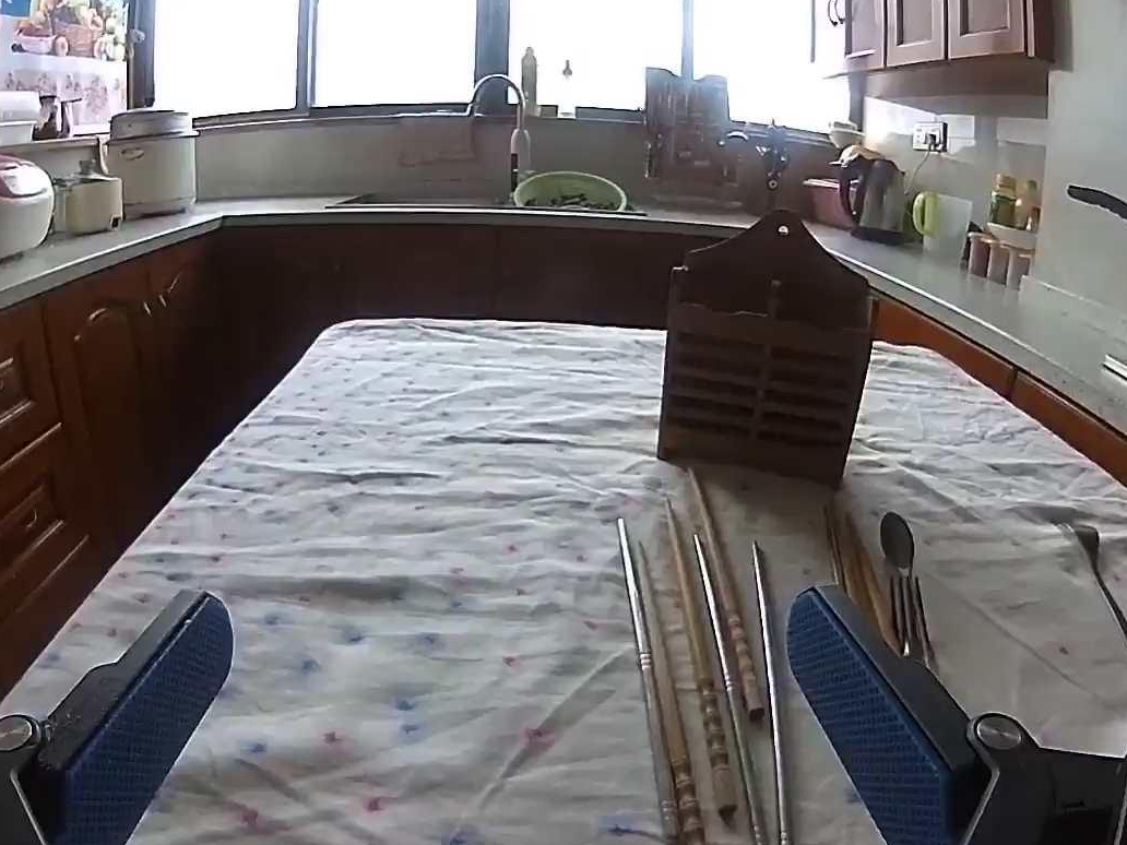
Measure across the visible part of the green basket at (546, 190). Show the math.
Real size ≈ 29.8 cm
Opposite edges: (517, 188), (624, 193)
Apparent size = √((624 - 517)² + (193 - 188)²) = 107 px
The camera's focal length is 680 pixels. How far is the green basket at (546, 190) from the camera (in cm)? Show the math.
Depth = focal length × real size / apparent size = 680 × 29.8 / 107 = 189.4 cm
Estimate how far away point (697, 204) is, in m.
1.849
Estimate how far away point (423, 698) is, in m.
0.262
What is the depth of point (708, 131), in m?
1.799
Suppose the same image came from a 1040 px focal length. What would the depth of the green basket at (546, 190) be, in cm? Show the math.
Depth = focal length × real size / apparent size = 1040 × 29.8 / 107 = 289.6 cm
